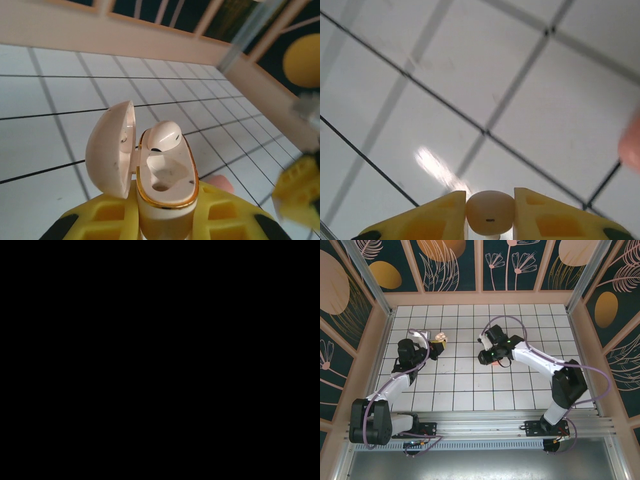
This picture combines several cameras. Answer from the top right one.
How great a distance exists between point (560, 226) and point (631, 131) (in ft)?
0.433

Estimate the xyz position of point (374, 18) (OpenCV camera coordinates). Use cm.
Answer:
(-11.1, -10.6, 26.3)

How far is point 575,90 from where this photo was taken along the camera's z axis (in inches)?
7.78

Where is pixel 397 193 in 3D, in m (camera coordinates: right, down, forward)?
(-0.083, 0.074, 0.259)

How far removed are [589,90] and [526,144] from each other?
0.066 m

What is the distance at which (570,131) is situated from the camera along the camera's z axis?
0.657ft

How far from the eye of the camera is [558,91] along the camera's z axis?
0.663ft

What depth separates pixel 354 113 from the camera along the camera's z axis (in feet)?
0.903

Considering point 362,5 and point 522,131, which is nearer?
point 522,131

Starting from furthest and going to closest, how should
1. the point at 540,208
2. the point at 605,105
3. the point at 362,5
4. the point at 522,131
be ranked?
1. the point at 362,5
2. the point at 522,131
3. the point at 605,105
4. the point at 540,208

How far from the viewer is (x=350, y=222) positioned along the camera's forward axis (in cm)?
28.1

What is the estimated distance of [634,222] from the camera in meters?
0.187

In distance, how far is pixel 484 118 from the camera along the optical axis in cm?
22.4

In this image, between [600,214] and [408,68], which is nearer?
[600,214]

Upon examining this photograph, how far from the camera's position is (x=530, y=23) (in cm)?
20.8

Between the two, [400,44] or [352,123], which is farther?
[352,123]

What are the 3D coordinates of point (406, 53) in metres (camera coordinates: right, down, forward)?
(-0.073, -0.066, 0.250)

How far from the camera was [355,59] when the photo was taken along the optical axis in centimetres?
27.3

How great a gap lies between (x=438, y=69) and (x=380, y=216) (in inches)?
6.43

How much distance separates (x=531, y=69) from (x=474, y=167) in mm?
99

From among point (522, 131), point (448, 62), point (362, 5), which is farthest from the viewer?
point (362, 5)

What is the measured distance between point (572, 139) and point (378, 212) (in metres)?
0.207

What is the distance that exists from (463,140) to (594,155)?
111 millimetres
